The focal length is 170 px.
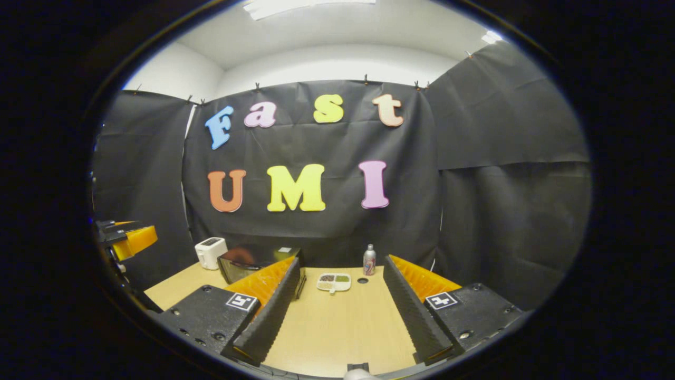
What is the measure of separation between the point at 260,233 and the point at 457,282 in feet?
3.96

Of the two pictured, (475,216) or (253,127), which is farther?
(253,127)

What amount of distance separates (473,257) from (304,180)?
1.05 m

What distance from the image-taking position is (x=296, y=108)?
99.3 cm

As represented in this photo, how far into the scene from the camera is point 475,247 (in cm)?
56.3

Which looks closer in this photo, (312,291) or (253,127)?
(312,291)

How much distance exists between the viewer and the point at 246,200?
91.8cm

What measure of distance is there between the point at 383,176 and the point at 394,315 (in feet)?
2.62

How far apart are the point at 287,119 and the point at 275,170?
1.363 feet

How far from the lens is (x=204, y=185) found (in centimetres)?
88.8

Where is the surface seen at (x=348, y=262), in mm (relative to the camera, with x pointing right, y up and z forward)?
(63, -466, 939)

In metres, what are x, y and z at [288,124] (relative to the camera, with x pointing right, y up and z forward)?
(-0.335, 0.528, 1.001)

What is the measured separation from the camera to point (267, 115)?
0.99 m

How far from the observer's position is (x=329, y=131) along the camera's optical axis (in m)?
0.99

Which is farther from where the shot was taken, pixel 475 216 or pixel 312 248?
pixel 312 248

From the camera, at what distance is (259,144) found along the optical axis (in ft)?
3.24

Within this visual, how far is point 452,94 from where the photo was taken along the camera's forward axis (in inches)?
24.79

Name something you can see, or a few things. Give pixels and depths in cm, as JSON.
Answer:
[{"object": "oven", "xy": [240, 266], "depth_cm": 54.2}, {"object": "dark round cap", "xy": [362, 280], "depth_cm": 71.4}, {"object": "small metal bottle", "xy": [369, 260], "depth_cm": 75.7}]
